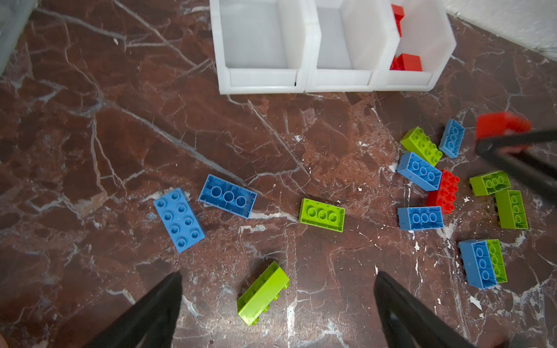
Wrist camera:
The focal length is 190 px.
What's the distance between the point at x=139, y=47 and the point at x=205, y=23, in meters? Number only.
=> 0.101
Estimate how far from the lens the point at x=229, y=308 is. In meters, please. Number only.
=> 0.240
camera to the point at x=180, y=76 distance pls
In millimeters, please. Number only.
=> 277
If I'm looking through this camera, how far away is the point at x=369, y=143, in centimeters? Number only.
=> 32.9
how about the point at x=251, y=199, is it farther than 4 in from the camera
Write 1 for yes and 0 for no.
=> 1
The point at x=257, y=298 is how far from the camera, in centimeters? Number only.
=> 21.9
